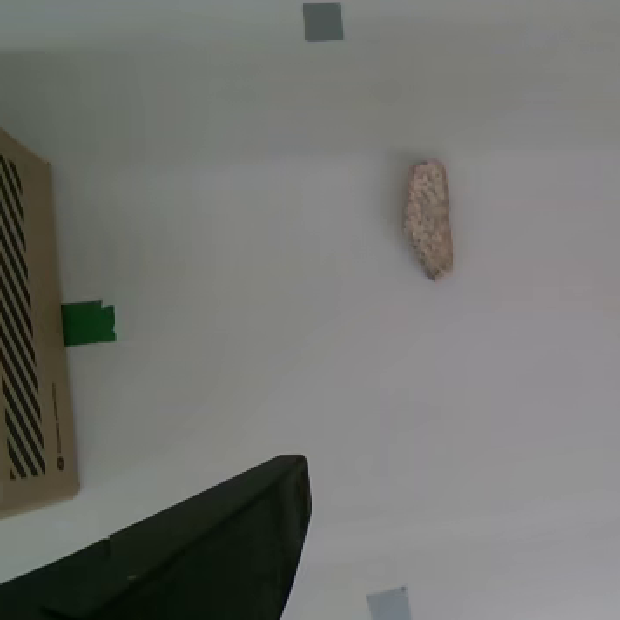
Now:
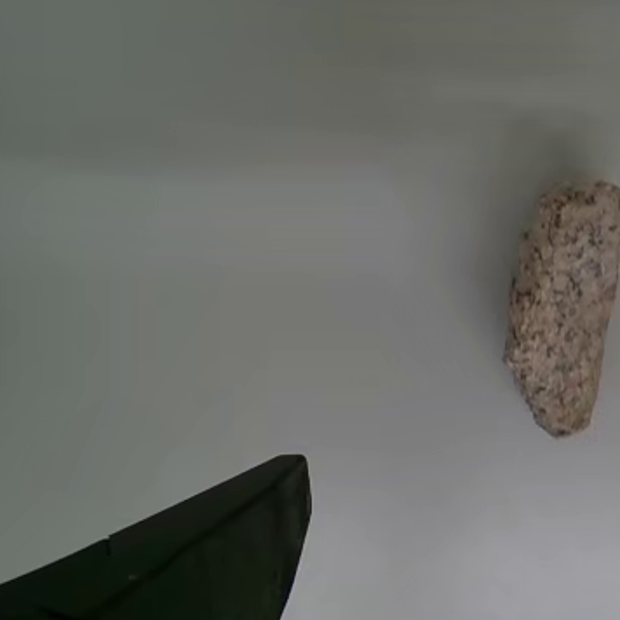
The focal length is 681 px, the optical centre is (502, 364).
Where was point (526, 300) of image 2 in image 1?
[407, 204]
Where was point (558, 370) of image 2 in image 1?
[426, 233]
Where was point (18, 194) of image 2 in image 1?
[196, 204]
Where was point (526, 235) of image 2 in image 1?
[406, 187]
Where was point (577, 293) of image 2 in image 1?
[427, 200]
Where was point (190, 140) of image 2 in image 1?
[266, 175]
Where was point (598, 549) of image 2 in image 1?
[470, 340]
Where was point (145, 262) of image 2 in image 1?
[249, 226]
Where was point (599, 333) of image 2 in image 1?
[444, 220]
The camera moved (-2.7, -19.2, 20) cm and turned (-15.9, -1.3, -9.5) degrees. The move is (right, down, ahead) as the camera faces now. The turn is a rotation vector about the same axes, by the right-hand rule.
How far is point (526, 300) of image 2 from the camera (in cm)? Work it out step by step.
Same point in image 1: (407, 204)
Lens distortion: small
With the camera's turn undone = (407, 204) rotated by (15.9, 1.3, 9.5) degrees = (460, -28)
Parallax in y = -28 - 300 = -328 px
Pixels from centre = -28 - 364 = -392 px
Depth = (focal length * move down - pixels from centre * move ahead) / parallax = (681 * (-19.2) - (-392) * 20) / (-328) = (-13075.2 - (-7840)) / (-328) = -5235.2 / (-328) = 16.0 cm
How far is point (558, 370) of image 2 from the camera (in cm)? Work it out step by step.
Same point in image 1: (426, 233)
Lens distortion: small
With the camera's turn undone = (426, 233) rotated by (15.9, 1.3, 9.5) degrees = (476, 10)
Parallax in y = 10 - 370 = -360 px
Pixels from centre = 10 - 364 = -354 px
Depth = (focal length * move down - pixels from centre * move ahead) / parallax = (681 * (-19.2) - (-354) * 20) / (-360) = (-13075.2 - (-7080)) / (-360) = -5995.2 / (-360) = 16.7 cm
